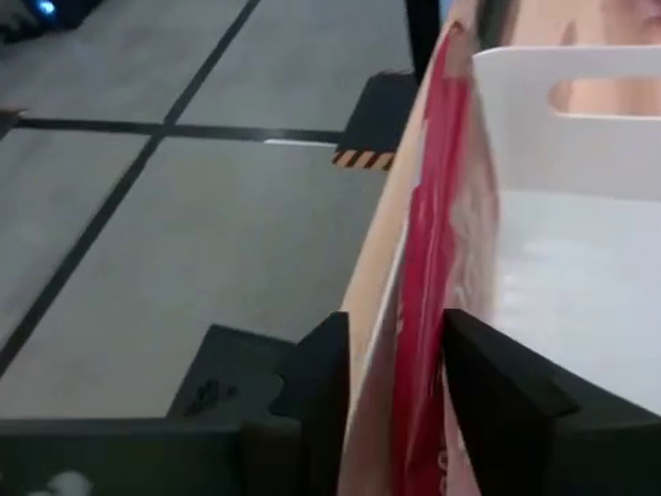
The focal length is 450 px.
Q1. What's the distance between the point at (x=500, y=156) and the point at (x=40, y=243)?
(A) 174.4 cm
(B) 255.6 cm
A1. A

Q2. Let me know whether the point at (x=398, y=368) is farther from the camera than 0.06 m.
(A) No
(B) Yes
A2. B

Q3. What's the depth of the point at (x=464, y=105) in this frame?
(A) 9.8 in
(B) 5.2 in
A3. B

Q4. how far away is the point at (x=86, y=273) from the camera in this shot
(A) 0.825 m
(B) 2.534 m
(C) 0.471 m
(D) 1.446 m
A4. D

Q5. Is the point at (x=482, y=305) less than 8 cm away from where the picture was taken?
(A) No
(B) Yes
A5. A

